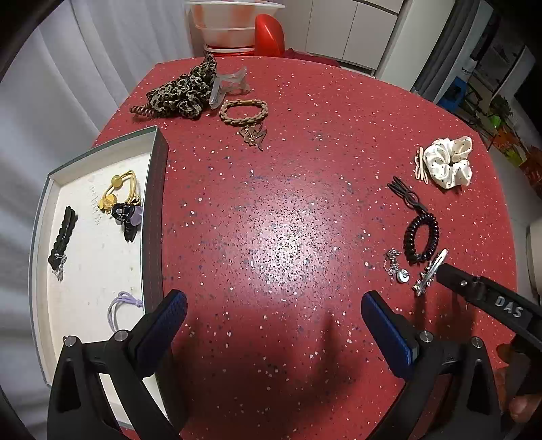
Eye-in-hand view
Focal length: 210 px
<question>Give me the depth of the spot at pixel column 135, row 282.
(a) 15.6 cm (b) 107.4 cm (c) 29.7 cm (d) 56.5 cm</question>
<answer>(a) 15.6 cm</answer>
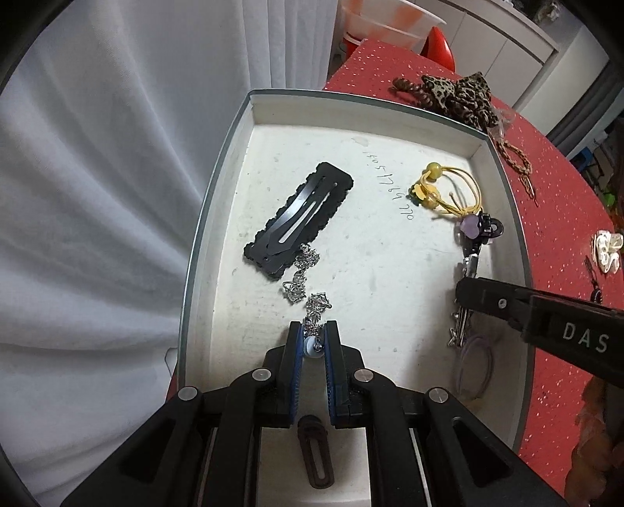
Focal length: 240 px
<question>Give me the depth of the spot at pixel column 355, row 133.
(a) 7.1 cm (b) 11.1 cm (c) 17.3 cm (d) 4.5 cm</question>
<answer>(c) 17.3 cm</answer>
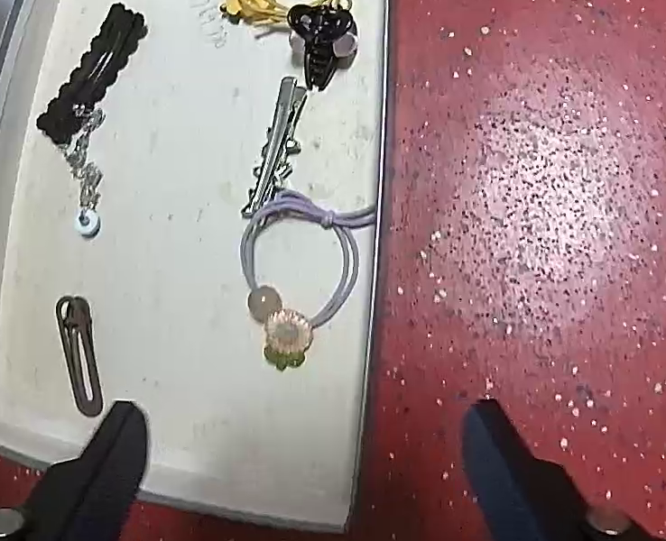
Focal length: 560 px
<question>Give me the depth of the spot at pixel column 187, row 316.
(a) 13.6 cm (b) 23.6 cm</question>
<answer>(b) 23.6 cm</answer>
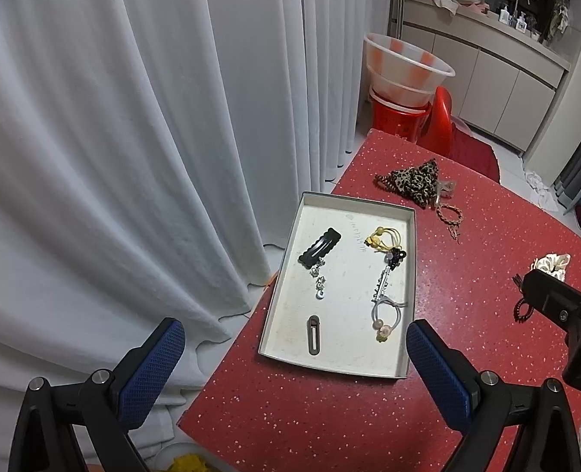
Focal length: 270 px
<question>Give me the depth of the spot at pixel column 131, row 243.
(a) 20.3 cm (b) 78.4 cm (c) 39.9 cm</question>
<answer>(c) 39.9 cm</answer>
